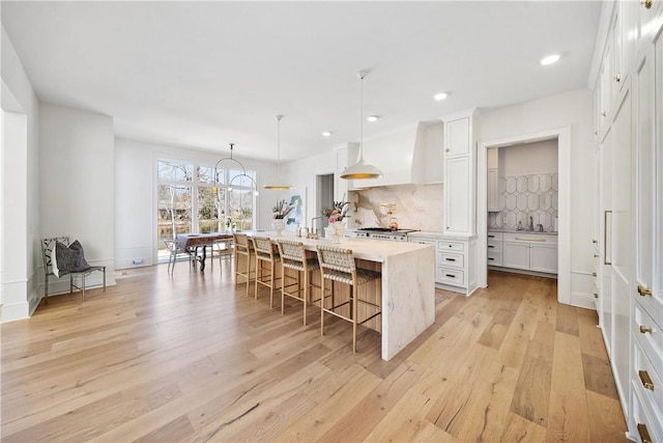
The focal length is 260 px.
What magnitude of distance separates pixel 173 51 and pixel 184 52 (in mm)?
101

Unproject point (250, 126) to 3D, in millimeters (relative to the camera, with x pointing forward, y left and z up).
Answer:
(4691, 1451, 1701)

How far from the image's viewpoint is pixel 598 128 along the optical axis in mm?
2842

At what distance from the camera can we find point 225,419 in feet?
5.10

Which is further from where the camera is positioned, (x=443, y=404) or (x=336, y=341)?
(x=336, y=341)

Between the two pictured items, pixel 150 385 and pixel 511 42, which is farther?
pixel 511 42

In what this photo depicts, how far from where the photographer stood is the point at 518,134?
148 inches

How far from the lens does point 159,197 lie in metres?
6.13

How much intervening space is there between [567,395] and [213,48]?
12.8ft

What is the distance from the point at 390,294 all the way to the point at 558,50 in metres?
2.82

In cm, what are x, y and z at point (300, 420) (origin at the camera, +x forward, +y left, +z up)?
(155, 18, -117)

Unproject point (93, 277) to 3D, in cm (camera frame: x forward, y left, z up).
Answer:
(411, 372, -87)

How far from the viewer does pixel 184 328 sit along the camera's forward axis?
2732 mm

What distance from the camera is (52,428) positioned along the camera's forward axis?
1481 mm

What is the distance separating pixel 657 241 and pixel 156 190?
7304 millimetres

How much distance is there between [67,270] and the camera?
3533mm

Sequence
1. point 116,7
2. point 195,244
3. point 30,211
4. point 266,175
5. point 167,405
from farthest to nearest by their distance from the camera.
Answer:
point 266,175 → point 195,244 → point 30,211 → point 116,7 → point 167,405

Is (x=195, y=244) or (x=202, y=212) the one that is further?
(x=202, y=212)

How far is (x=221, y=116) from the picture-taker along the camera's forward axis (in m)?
4.25

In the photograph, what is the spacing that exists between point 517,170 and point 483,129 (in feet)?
6.27

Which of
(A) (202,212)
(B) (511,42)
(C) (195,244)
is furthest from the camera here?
(A) (202,212)

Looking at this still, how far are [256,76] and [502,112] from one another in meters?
3.51

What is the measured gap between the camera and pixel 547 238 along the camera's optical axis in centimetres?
464
